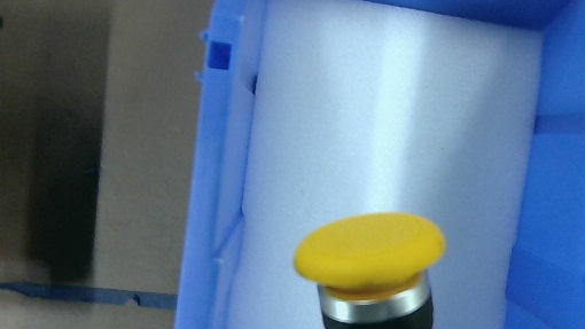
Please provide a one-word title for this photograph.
Empty
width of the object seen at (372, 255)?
42 mm.
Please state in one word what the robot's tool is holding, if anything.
Nothing
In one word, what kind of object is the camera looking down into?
Bin
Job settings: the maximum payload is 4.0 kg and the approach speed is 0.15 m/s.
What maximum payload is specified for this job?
4.0 kg
